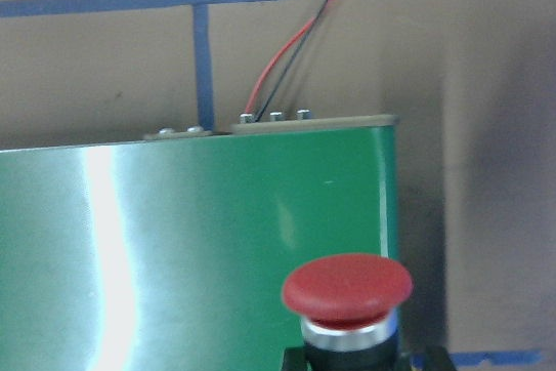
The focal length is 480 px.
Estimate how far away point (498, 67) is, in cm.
29.3
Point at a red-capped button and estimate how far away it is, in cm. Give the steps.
Position in the image: (342, 291)
Opposite edges: (283, 291), (411, 291)
Size in pixels = 411 − 283 = 128 px
True size ≈ 4.1 cm
Distance from the camera = focal length × true size / size in pixels = 480 × 4.1 / 128 = 15.4 cm
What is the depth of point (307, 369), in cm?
14.7
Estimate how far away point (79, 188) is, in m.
0.236
